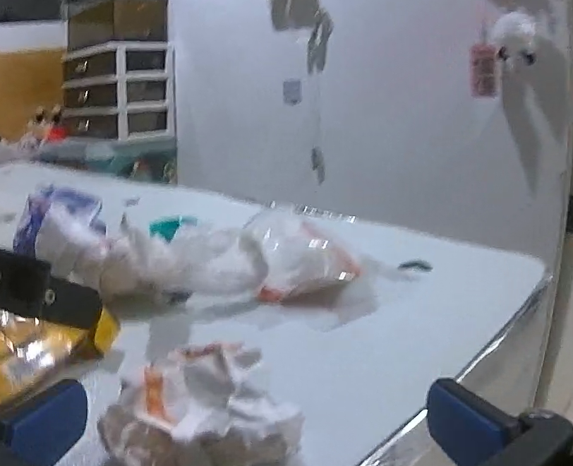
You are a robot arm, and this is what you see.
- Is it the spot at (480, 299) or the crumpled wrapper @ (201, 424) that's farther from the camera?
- The spot at (480, 299)
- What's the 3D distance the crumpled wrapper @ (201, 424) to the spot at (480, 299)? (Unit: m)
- Roughly 0.242m
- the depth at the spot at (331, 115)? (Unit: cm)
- Roughly 119.7cm
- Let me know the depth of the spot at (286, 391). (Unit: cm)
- Roughly 25.3cm
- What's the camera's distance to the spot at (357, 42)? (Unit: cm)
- Roughly 110.5cm
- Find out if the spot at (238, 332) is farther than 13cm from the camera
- Yes
